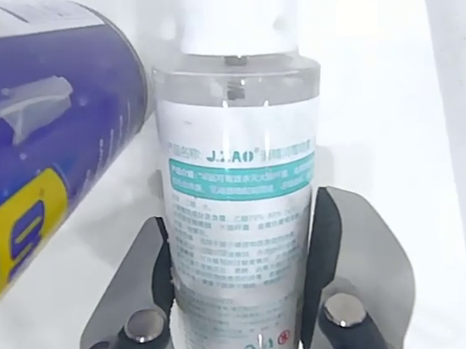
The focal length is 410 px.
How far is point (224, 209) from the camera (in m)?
0.095
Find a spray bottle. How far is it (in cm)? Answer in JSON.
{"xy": [236, 105], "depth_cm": 8.3}
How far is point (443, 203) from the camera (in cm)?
13.6
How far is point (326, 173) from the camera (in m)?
0.131
